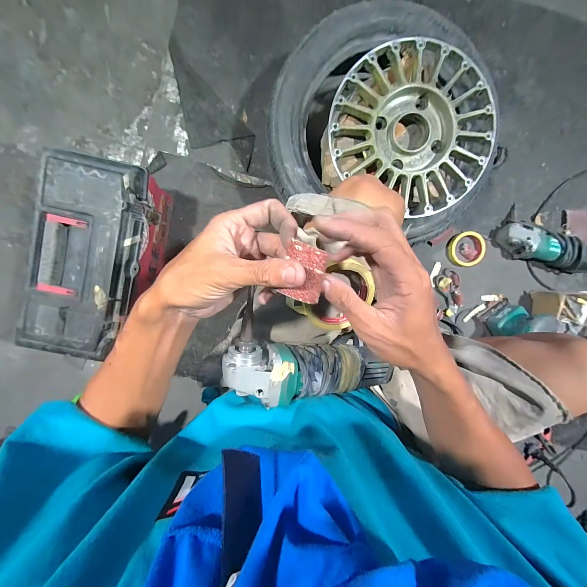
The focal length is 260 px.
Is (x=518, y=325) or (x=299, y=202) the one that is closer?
(x=299, y=202)

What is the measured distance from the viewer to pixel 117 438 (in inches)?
10.25

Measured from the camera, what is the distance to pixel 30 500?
0.190 m

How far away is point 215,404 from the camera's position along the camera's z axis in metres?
0.341

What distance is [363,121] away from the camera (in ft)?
1.624

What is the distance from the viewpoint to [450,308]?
0.741m

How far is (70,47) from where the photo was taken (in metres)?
0.652

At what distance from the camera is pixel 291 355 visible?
0.331 meters

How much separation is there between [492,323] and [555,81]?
67.5 cm

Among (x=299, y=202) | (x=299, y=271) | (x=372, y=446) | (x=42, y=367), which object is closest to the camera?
(x=299, y=271)

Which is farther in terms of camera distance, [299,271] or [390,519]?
[390,519]

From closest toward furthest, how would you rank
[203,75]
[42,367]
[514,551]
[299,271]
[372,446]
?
[299,271] < [514,551] < [372,446] < [203,75] < [42,367]

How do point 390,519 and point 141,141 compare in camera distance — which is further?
point 141,141

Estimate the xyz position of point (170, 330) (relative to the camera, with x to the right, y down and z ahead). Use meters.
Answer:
(-0.113, 0.034, 0.235)

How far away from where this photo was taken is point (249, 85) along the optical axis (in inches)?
26.63

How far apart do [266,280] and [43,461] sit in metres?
0.244

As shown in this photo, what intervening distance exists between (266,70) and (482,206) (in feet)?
2.331

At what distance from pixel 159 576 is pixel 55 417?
0.622 feet

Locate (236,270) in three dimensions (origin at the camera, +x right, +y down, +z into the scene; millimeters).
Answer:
(-43, -17, 192)

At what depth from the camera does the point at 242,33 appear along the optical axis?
26.25 inches

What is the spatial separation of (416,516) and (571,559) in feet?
0.412

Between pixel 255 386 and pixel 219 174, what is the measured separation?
605 mm

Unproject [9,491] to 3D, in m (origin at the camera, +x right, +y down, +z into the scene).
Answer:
(-0.207, 0.144, 0.187)
